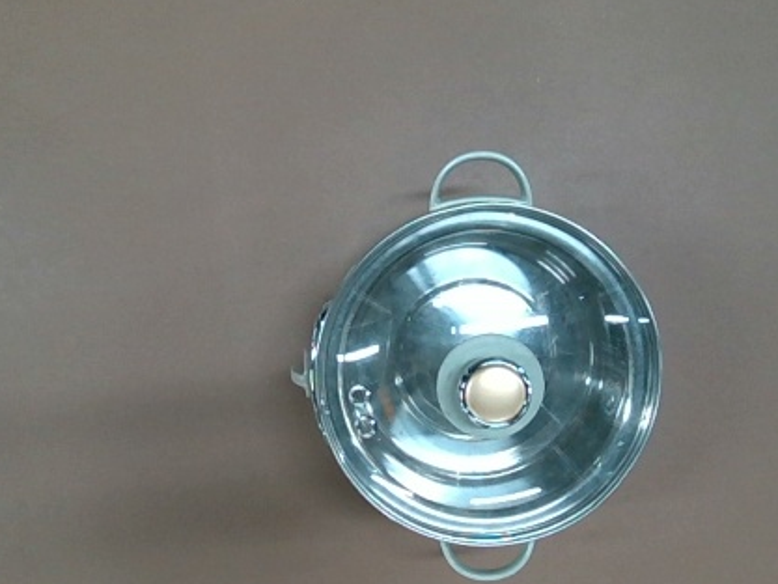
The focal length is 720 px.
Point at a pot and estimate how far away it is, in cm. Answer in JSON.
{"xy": [480, 375], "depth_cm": 45.5}
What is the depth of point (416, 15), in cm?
59.2
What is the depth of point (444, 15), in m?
0.592
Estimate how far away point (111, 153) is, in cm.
61.0
